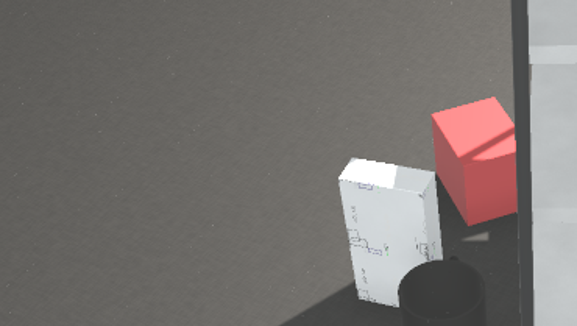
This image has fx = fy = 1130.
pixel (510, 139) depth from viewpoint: 131 centimeters
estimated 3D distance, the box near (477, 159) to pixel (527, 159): 45 centimeters
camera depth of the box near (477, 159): 129 centimeters
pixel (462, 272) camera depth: 115 centimeters
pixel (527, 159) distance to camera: 84 centimeters
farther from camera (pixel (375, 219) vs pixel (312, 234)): pixel (312, 234)
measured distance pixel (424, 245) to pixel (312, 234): 23 centimeters
